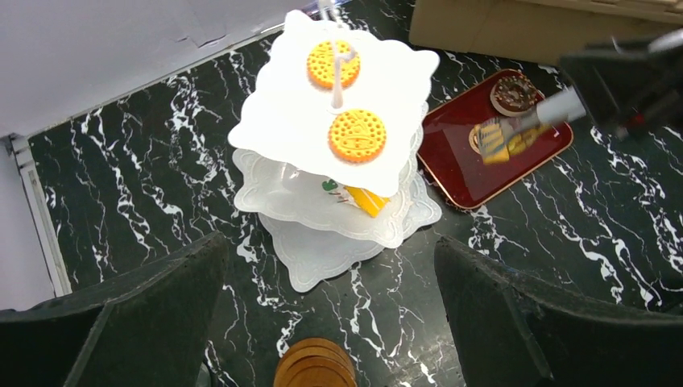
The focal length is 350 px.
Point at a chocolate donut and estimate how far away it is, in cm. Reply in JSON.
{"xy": [513, 94], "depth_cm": 56.8}
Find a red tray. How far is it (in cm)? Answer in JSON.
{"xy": [463, 173], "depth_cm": 55.5}
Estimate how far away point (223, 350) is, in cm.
49.0
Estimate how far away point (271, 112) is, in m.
0.298
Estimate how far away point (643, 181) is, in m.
0.553
